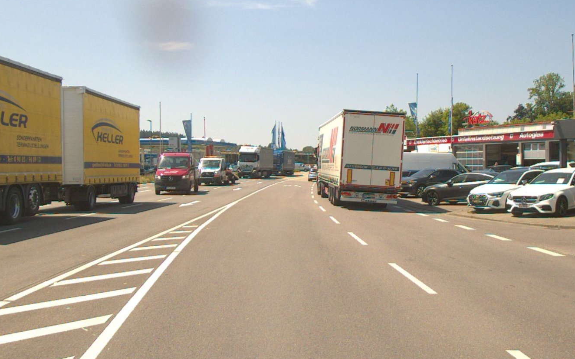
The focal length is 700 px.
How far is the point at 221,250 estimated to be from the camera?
13562 millimetres

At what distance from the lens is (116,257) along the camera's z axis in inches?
472

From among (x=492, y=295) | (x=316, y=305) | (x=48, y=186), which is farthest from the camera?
(x=48, y=186)

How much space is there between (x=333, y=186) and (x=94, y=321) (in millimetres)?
25177

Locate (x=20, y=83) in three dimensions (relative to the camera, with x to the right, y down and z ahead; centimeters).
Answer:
(-698, -239, 1835)

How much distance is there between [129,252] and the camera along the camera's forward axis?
1278cm

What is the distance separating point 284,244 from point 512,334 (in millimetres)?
8476

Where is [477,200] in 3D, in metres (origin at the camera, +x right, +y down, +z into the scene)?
(7.17, 0.76, 26.39)

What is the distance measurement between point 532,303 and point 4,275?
7.21 meters

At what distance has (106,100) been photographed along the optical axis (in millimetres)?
25834

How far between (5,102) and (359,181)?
14.8m

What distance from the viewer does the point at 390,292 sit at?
30.1 ft

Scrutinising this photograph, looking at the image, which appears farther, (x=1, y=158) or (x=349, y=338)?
(x=1, y=158)

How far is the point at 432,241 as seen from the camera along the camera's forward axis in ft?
52.8

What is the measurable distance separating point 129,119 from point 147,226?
11283 mm

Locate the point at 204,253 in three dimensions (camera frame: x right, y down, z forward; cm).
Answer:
(-152, 129, 1292)

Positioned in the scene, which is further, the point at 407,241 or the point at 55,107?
the point at 55,107

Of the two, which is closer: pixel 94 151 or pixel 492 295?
pixel 492 295

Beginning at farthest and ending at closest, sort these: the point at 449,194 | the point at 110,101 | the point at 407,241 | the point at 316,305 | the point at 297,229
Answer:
1. the point at 449,194
2. the point at 110,101
3. the point at 297,229
4. the point at 407,241
5. the point at 316,305

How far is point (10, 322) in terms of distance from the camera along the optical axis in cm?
711

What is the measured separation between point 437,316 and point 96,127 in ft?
62.6

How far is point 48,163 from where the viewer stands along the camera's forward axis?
2010 centimetres

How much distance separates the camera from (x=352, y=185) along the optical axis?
1111 inches
